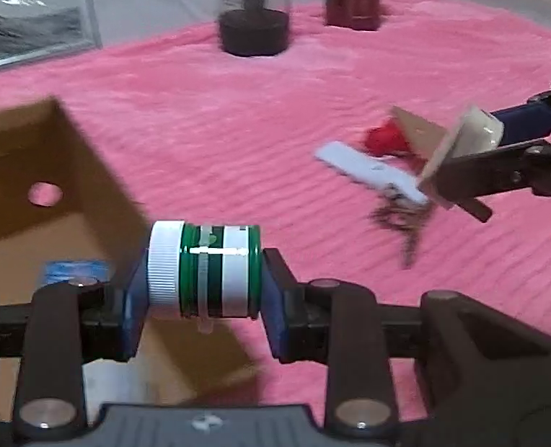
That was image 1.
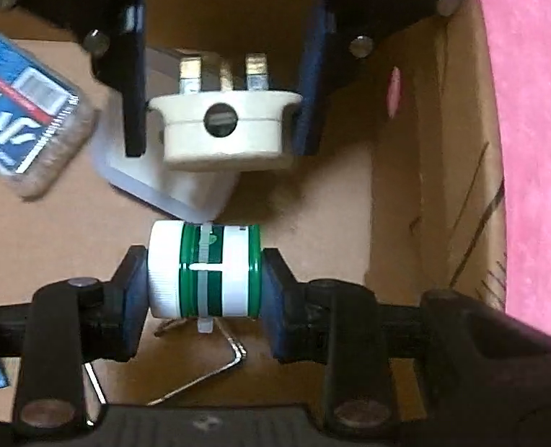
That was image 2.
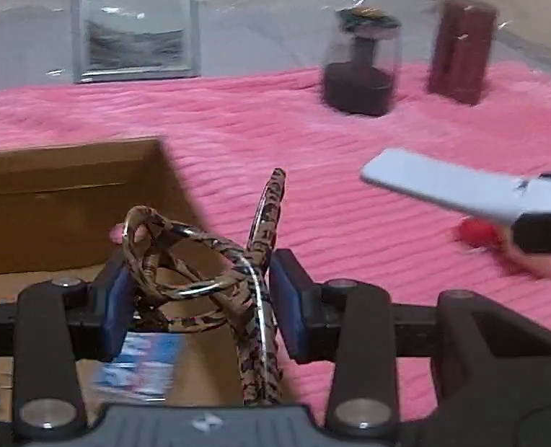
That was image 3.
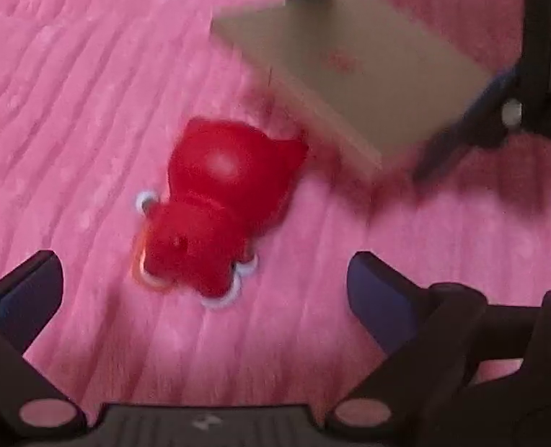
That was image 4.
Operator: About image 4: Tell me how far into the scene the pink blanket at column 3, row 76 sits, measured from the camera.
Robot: Estimated at 251 millimetres.
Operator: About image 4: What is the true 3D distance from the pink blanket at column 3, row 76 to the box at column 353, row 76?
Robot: About 188 millimetres apart.
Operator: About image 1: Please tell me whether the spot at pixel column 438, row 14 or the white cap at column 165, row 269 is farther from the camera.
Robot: It would be the spot at pixel column 438, row 14.
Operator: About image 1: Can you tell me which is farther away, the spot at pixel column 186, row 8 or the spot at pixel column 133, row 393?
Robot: Looks like the spot at pixel column 186, row 8.
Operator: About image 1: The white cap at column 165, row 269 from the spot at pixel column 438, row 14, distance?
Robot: I get 1079 millimetres.
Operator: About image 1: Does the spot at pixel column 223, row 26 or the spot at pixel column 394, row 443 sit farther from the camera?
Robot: I'd go with the spot at pixel column 223, row 26.
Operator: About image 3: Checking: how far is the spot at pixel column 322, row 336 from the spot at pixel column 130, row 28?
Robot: That's roughly 861 millimetres.
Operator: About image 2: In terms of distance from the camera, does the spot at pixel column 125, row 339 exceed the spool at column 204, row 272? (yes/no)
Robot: no
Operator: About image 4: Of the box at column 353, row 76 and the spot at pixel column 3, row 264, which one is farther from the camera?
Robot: The more distant is the spot at pixel column 3, row 264.
